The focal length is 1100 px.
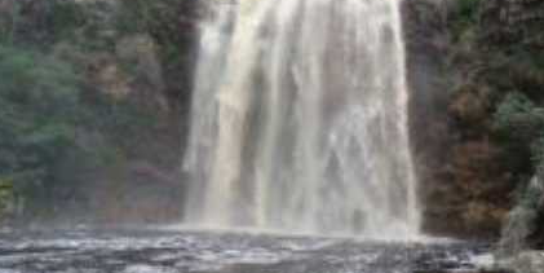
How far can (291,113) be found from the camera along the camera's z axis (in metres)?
42.2

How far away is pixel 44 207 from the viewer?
1695 inches

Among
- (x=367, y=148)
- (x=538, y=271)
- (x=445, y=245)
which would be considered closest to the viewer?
(x=538, y=271)

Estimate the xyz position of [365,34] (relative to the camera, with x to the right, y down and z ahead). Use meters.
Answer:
(3.64, -3.99, 42.86)

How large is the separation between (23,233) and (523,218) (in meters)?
17.4

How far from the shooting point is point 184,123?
4524 centimetres

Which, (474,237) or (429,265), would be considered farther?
(474,237)

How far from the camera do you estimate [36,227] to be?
132 ft

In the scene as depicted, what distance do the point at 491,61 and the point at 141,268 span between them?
759 inches

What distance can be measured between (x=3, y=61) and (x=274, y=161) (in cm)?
1106

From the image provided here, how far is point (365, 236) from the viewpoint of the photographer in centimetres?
3688

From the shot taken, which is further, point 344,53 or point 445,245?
point 344,53

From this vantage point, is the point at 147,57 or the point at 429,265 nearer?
the point at 429,265

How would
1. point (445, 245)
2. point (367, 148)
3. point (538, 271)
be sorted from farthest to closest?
point (367, 148), point (445, 245), point (538, 271)

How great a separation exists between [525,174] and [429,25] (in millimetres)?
8957

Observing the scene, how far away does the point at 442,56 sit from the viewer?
42.0m

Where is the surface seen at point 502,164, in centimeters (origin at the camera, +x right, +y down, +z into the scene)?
(790, 97, 3738)

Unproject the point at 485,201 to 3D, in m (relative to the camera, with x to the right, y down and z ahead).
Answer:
(7.30, 2.21, 37.29)

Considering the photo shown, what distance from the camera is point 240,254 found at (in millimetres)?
27419

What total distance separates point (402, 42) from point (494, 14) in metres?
4.31

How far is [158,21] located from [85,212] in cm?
883

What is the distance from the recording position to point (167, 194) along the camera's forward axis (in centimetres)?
4431

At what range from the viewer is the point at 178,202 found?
144 feet
